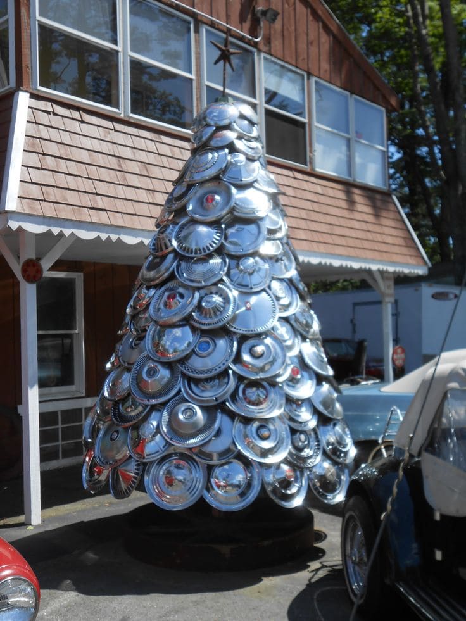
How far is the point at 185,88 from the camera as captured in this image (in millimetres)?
9461

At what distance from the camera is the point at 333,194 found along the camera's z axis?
461 inches

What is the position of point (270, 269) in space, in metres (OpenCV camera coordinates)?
(0.31, -0.34, 5.71)

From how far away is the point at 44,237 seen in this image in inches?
306

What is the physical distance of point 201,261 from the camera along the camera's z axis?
18.4 ft

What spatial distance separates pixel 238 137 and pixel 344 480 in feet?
10.1

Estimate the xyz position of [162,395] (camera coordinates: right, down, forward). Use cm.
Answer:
(-54, 66, 528)

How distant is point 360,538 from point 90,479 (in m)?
2.20

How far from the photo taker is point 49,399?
30.1 feet

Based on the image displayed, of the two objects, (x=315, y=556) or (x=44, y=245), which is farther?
(x=44, y=245)

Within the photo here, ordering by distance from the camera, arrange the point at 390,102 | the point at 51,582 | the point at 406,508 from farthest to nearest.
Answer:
the point at 390,102 > the point at 51,582 > the point at 406,508

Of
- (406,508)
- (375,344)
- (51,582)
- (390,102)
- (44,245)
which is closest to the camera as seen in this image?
(406,508)

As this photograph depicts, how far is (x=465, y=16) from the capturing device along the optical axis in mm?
22266

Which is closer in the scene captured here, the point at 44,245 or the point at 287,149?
the point at 44,245

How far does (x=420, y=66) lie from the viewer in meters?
27.3

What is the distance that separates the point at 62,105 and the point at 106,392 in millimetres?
3606

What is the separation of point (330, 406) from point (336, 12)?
2150cm

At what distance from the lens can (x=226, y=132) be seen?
6.05 meters

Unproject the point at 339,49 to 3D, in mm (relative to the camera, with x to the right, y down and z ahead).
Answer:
(1906, -4672, 12273)

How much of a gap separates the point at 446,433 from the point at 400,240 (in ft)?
31.3

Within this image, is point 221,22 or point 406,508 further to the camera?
point 221,22

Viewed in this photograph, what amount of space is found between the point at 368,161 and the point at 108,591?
9.92m

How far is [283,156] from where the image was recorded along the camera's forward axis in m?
11.0
